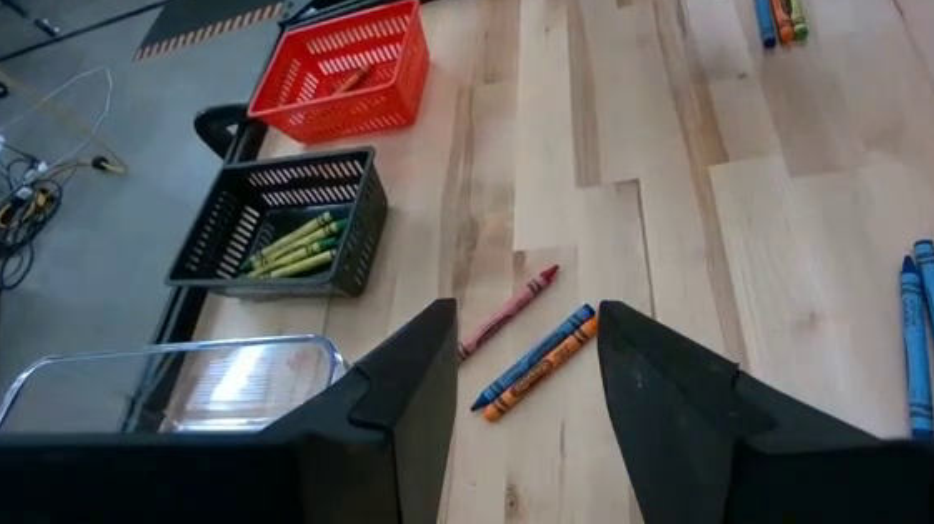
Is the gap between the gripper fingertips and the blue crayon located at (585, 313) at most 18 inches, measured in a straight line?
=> Yes.
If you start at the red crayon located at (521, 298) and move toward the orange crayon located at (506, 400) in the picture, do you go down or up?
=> Down.
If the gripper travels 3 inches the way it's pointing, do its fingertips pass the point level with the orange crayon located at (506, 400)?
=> No.
